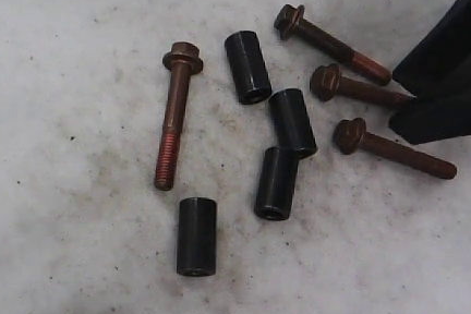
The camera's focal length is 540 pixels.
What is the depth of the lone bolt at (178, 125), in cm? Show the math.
Physical span ≈ 6.6 cm
Opposite edges: (175, 174), (184, 42)
Span in the image = sqrt((184 - 175)^2 + (174 - 42)^2) = 132 px
Depth = focal length * physical span / span in the image = 540 * 6.6 / 132 = 27.0 cm
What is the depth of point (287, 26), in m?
0.292
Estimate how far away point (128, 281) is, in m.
0.238
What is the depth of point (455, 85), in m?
0.239
